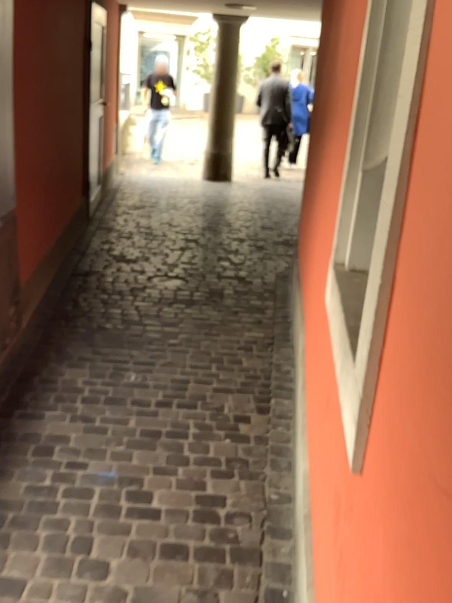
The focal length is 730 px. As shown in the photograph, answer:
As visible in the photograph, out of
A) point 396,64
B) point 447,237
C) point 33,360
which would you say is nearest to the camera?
point 447,237

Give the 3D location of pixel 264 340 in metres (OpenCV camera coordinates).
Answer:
(0.21, 0.21, 4.00)

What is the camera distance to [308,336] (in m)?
2.42

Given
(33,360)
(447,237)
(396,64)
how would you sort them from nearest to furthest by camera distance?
(447,237) → (396,64) → (33,360)

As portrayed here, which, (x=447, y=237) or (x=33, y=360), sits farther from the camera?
(x=33, y=360)

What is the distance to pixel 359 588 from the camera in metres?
1.06

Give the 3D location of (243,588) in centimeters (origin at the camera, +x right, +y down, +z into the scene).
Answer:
(5, 79, 200)

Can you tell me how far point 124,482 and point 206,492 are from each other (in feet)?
0.92

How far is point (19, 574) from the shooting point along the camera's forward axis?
6.44ft

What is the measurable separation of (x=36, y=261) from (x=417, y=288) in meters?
3.68

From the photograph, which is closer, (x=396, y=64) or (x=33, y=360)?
(x=396, y=64)

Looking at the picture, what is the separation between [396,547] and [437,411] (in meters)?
0.21

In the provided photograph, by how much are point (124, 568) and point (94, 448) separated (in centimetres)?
71

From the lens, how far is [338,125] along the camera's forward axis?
9.36ft

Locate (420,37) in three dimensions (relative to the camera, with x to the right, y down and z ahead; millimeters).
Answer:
(256, -346, 979)

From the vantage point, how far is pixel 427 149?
2.89ft

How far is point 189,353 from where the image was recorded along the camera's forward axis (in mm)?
3695

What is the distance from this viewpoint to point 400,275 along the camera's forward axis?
99 centimetres

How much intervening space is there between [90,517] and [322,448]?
83 centimetres

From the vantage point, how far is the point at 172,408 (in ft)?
10.1

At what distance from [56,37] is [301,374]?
10.5 feet

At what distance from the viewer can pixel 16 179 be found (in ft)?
11.4
